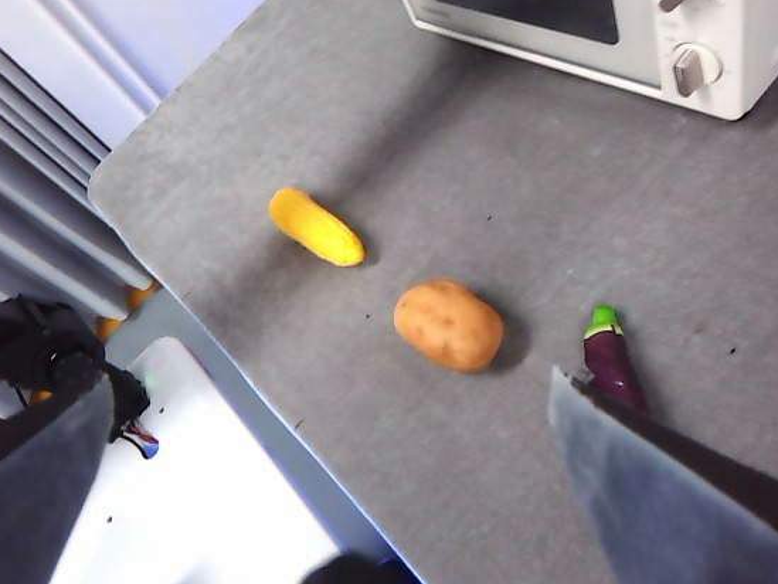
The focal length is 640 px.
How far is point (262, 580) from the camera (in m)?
0.090
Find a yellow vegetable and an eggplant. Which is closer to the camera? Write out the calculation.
Yellow vegetable: pixel (316, 226), depth ≈ 61.1 cm
Eggplant: pixel (611, 360), depth ≈ 43.5 cm
Comparison: 43.5 < 61.1
Closer: eggplant
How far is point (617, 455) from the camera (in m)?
0.092
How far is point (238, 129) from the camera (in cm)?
80.4
